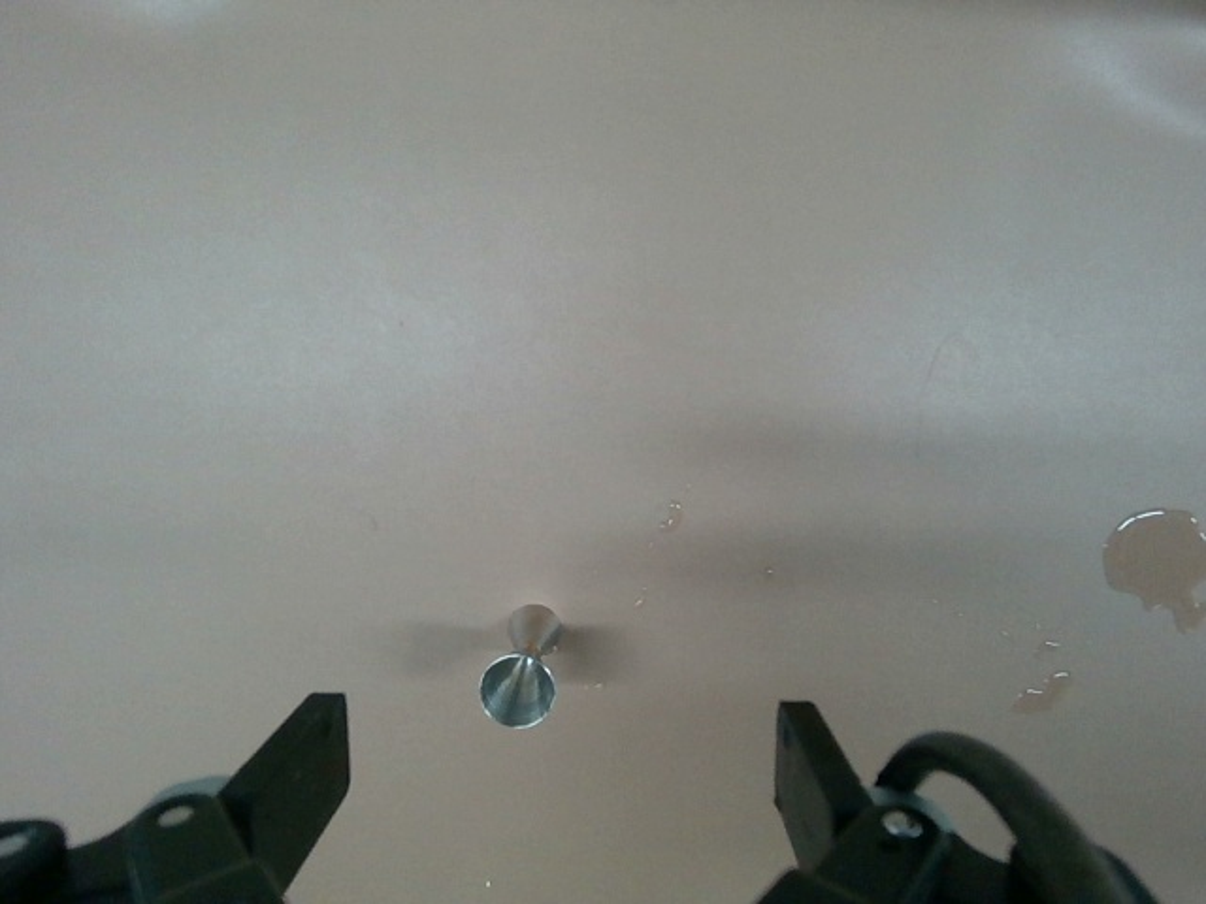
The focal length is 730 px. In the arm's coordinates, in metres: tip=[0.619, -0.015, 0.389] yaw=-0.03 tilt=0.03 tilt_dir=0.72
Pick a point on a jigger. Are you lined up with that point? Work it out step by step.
Jigger: pixel (517, 682)
Spot straight below the gripper: (585, 506)
Offset right in the picture ~ -0.045 m
Offset up in the picture ~ -0.100 m
Picture right, in the arm's axes = (cos(yaw), sin(yaw)) = (cos(-0.03), sin(-0.03)) = (1.000, -0.030)
Picture up, in the arm's axes = (-sin(yaw), cos(yaw)) = (0.030, 1.000)
Move = offset right * picture right + offset up * picture up = -0.045 * (1.000, -0.030) + (-0.100) * (0.030, 1.000) = (-0.048, -0.099) m
New position = tip + move = (0.619, -0.015) + (-0.048, -0.099) = (0.571, -0.114) m
Length of the move = sqrt((-0.048)**2 + (-0.099)**2) = 0.110 m
Lined up (within 0.02 m)? 0.110 >= 0.02, so no
